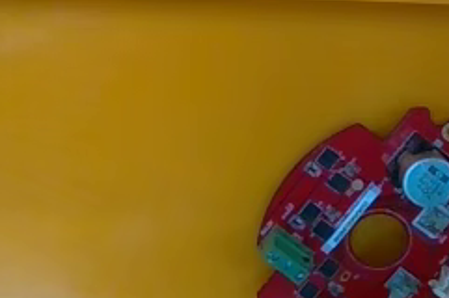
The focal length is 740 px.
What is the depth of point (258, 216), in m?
0.246
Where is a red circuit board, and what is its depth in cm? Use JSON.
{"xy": [328, 192], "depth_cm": 23.8}
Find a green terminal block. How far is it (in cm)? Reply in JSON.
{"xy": [278, 250], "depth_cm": 23.3}
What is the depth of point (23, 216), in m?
0.245
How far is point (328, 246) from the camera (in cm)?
24.2
